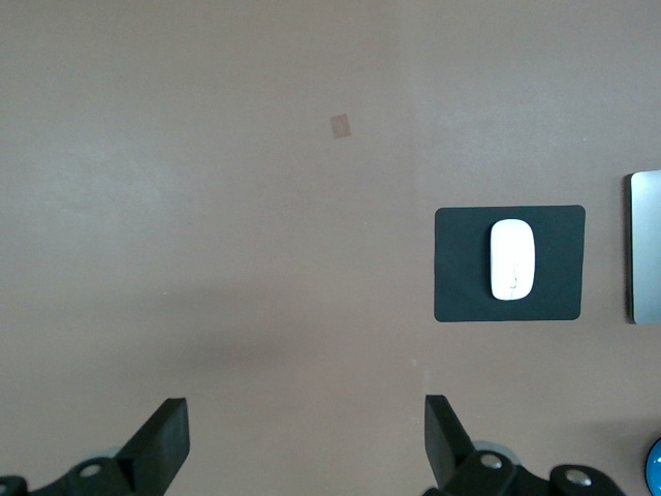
Q1. Compute the depth of the point at (253,370) in camera coordinates. (Unit: centimetres)
A1. 59.0 centimetres

Q2. Give me the depth of the point at (331,323). (Unit: centimetres)
A2. 57.8 centimetres

Q3. What's the depth of the point at (13,195) in this frame? (Unit: centimetres)
A3. 57.0 centimetres

Q4. Tell me the distance between the point at (331,323) and the point at (549,302). (Unit: centimetres)
A4. 31.2 centimetres

Q5. Depth reading at the point at (549,302)? (Unit: centimetres)
A5. 56.3 centimetres

Q6. camera to the point at (458,137) distance pls
(Unit: centimetres)
A6. 54.0 centimetres

Q7. depth of the point at (143,28)
(Unit: centimetres)
A7. 53.5 centimetres

Q8. the depth at the point at (239,240)? (Unit: centimetres)
A8. 56.7 centimetres

